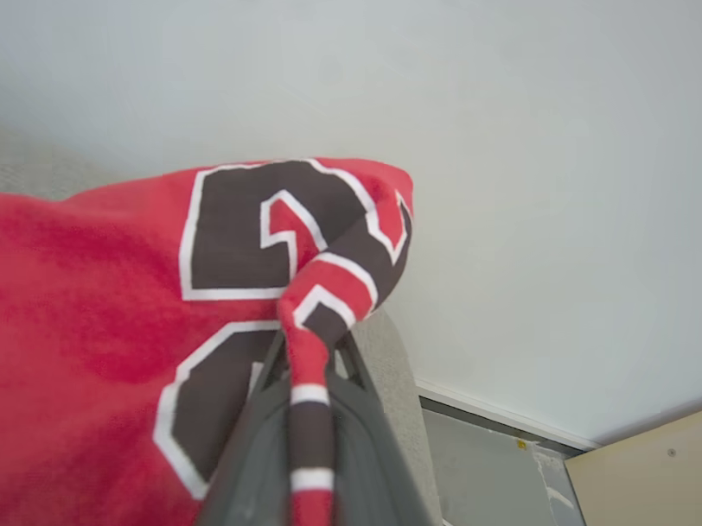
> I need to know which is nearer the camera, the surface at (3, 41) or the surface at (632, 269). Tell me briefly.
The surface at (3, 41), I think.
> I want to know how far the surface at (459, 130) is from the surface at (611, 72). Measure in cm. Tell me briefly.
Looks like 12.6 centimetres.
> Distance of the surface at (260, 28) from the lens in cm? Tell me briefly.
The camera is 33.3 centimetres from the surface at (260, 28).
> At what distance from the camera does the surface at (415, 28) appear in cm? Tell me briefly.
It's 34.2 centimetres away.
> I wonder if the surface at (459, 130) is further away from the camera than the surface at (326, 5).
yes
> How far is the surface at (3, 41) from the surface at (260, 28) in cm? Tell me briefly.
Roughly 19.8 centimetres.
